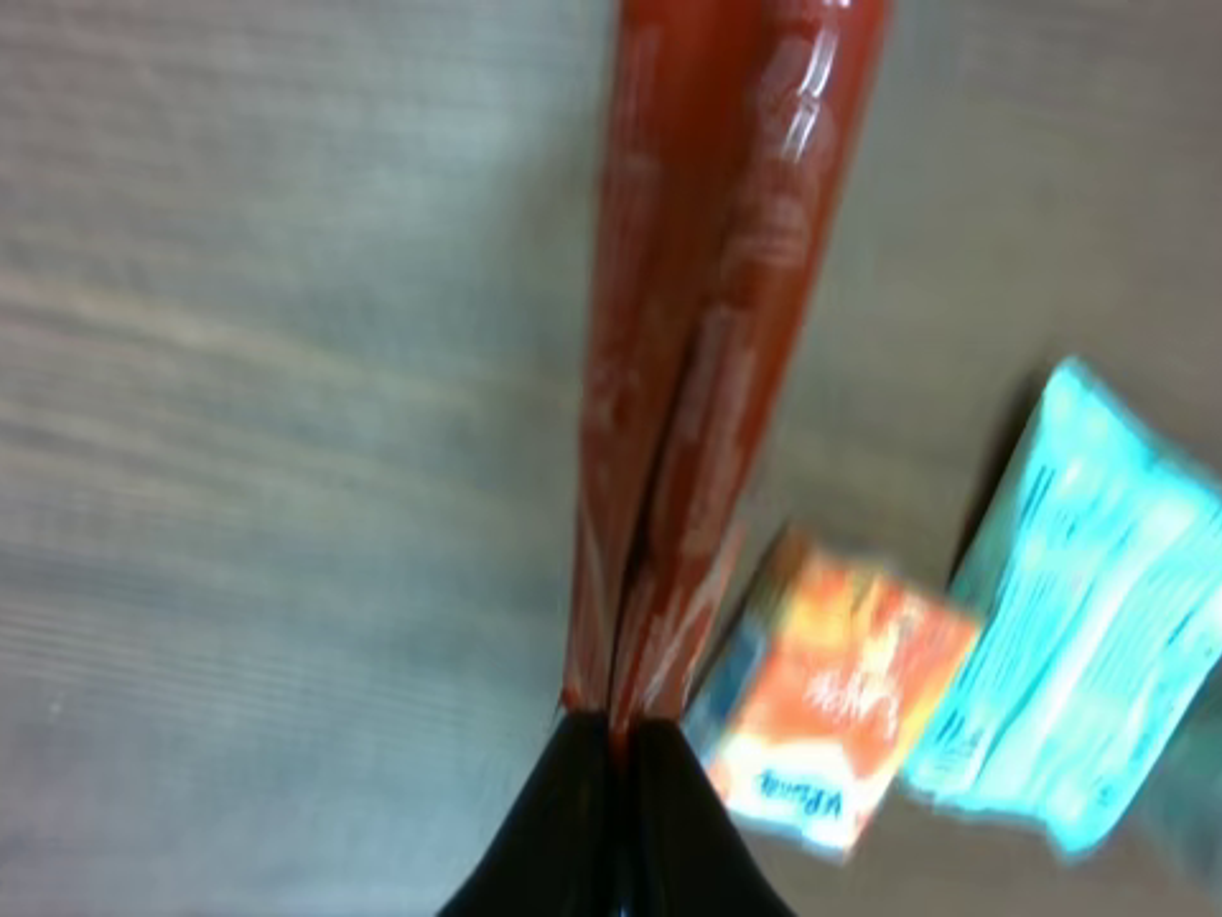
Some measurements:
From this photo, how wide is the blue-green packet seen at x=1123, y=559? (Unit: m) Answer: 0.068 m
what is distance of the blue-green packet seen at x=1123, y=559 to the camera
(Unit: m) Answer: 0.211 m
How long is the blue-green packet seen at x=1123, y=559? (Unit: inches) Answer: 4.6 in
